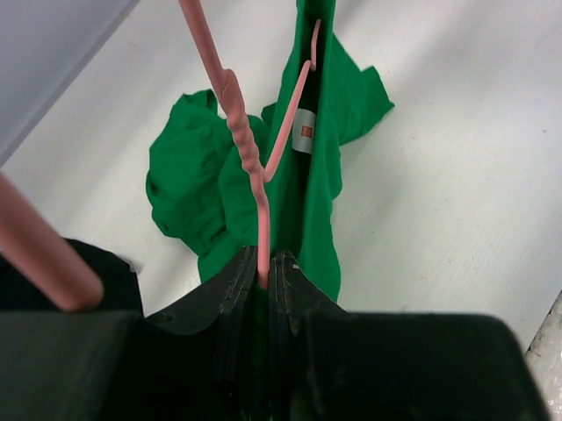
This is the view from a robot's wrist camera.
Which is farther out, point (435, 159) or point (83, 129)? point (83, 129)
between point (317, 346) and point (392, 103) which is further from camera point (392, 103)
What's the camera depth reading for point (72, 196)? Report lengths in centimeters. 48.4
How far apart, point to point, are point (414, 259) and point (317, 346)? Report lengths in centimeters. 39.0
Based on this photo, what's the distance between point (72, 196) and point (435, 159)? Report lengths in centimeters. 49.0
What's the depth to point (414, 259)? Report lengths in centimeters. 39.0
